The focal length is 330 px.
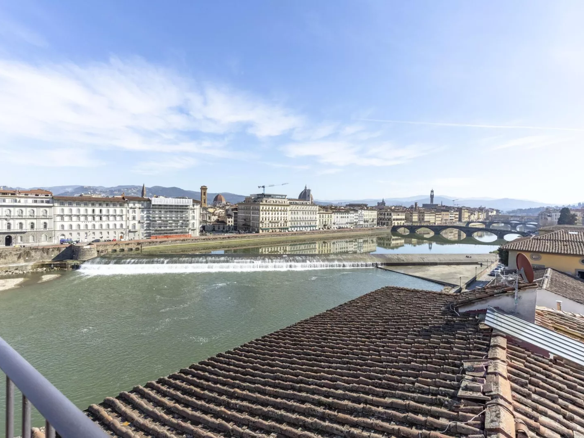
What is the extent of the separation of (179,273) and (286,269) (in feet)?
32.7

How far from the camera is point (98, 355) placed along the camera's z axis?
44.3ft

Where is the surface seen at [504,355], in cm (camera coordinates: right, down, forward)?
(276, 178, 437)

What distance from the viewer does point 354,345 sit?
6.33 m

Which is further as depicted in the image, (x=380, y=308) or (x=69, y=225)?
(x=69, y=225)

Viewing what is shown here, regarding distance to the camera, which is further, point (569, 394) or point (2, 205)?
point (2, 205)

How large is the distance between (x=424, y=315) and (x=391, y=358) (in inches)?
104

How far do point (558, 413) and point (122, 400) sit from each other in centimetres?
561

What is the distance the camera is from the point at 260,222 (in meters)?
72.5

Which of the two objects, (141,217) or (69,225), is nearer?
(69,225)

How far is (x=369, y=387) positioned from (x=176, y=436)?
7.87 feet

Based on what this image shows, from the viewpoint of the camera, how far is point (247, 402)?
4.48 m

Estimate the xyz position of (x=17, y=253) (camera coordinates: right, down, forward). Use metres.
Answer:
(-27.47, 3.48, 32.90)

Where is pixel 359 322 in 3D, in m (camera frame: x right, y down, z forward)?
(1.65, 2.53, 8.12)

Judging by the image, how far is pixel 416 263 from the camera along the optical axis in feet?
119

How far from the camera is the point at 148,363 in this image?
12.8 m

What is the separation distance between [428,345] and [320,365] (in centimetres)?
177

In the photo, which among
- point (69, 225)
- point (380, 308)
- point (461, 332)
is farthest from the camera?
point (69, 225)

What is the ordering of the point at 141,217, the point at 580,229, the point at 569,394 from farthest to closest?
the point at 141,217, the point at 580,229, the point at 569,394

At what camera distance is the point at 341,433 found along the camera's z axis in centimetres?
348

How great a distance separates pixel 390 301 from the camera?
10290 millimetres

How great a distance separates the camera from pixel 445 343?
5231mm

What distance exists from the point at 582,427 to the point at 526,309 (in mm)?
2497
